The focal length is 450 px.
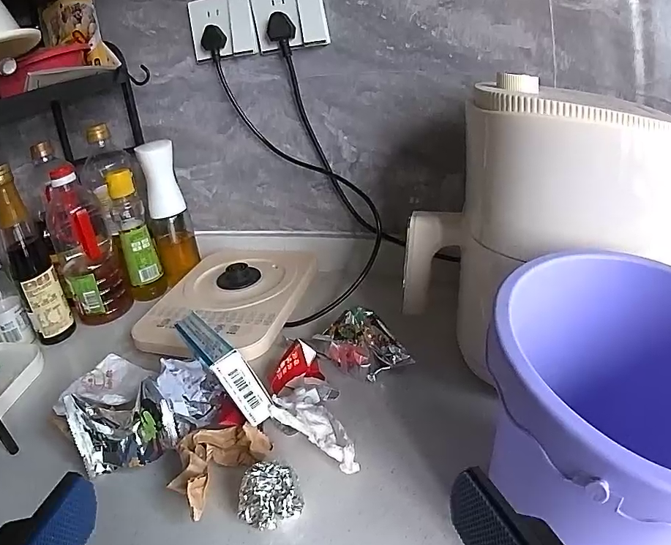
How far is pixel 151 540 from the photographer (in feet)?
0.87

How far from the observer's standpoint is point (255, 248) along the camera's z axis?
25.15 inches

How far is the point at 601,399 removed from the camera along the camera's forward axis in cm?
28.8

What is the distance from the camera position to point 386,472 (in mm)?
317

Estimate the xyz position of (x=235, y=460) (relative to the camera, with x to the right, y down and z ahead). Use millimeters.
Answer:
(-78, 150, 332)

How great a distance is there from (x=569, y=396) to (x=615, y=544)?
0.539 feet

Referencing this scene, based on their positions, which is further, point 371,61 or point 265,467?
point 371,61

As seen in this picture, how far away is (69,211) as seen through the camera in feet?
1.60

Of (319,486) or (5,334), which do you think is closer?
(319,486)

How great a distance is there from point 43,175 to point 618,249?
68.6 centimetres

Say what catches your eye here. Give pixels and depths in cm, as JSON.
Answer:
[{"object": "foil ball", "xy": [270, 495], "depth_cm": 26.9}, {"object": "shiny candy wrapper", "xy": [364, 341], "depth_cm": 39.4}, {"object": "silver foil pouch", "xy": [107, 435], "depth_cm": 31.3}, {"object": "empty purple bucket", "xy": [645, 406], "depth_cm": 26.5}, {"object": "blue-white carton", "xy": [228, 369], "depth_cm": 29.3}]

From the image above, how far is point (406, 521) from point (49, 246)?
1.741 ft

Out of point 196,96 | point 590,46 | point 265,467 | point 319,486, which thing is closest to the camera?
point 265,467

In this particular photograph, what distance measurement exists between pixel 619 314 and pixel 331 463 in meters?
0.24

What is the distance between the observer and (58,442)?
354 millimetres

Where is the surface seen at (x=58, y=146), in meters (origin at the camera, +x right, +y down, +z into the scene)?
(-0.440, -0.226, 0.618)

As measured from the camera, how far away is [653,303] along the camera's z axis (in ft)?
0.82

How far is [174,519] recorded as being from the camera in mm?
283
